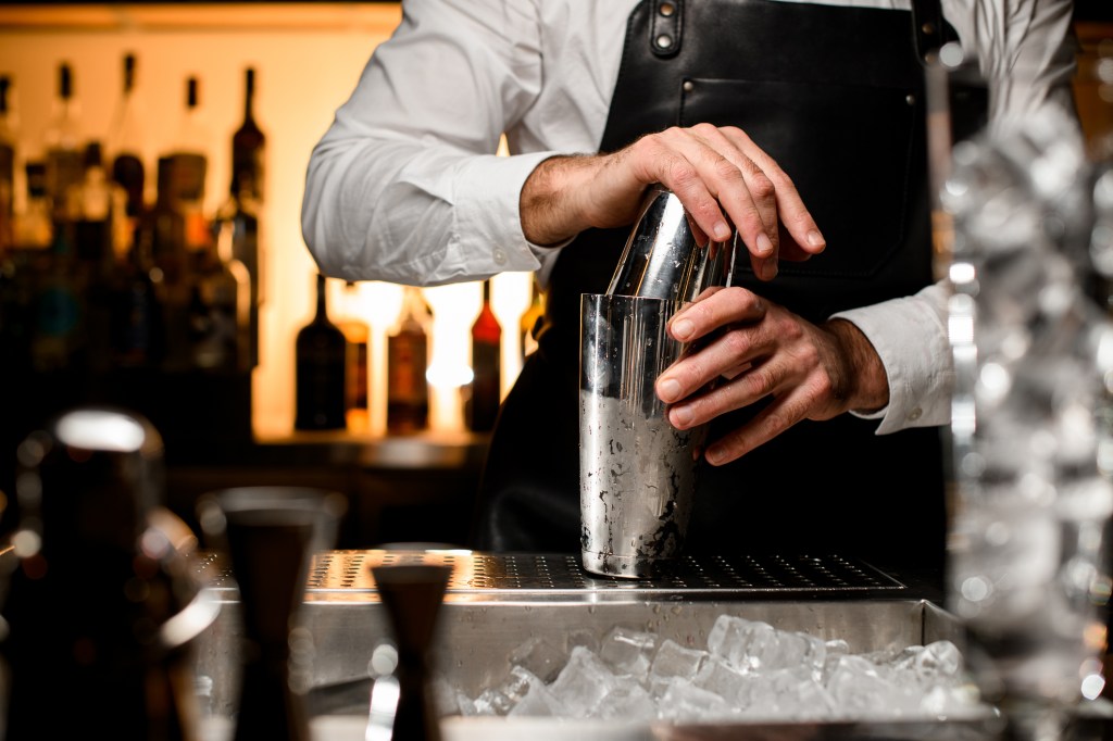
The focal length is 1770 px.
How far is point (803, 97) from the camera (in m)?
1.29
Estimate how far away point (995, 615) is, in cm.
68.1
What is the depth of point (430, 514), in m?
2.00
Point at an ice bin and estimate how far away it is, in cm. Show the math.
Position in the image: (571, 605)
Endpoints: (203, 644), (943, 611)
Size in the image = sqrt((943 - 203)^2 + (644 - 611)^2) = 741 px
True size ≈ 40.3 cm
Distance from the camera = focal length * true size / size in the image = 1770 * 40.3 / 741 = 96.3 cm
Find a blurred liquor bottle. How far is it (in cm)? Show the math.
Position in the image: (247, 211)
Endpoints: (247, 71), (249, 366)
Size in the image = sqrt((249 - 247)^2 + (366 - 71)^2) = 295 px
True size ≈ 34.2 cm
Distance from the camera = focal length * true size / size in the image = 1770 * 34.2 / 295 = 205.2 cm
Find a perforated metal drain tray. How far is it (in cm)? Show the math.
Position in the image: (596, 588)
Endpoints: (217, 570), (908, 588)
Size in the image = sqrt((908 - 217)^2 + (588 - 570)^2) = 691 px
True size ≈ 39.4 cm
Distance from the camera = focal length * true size / size in the image = 1770 * 39.4 / 691 = 100.9 cm
